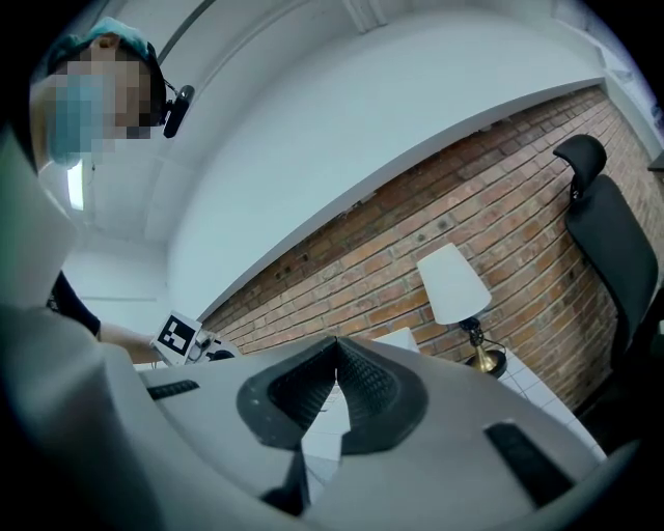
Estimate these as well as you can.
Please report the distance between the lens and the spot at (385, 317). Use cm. 52.4
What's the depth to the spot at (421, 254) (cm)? 48.6
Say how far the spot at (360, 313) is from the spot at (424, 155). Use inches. 24.1
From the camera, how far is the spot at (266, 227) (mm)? 622
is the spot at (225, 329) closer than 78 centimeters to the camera No
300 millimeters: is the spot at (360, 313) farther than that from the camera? Yes
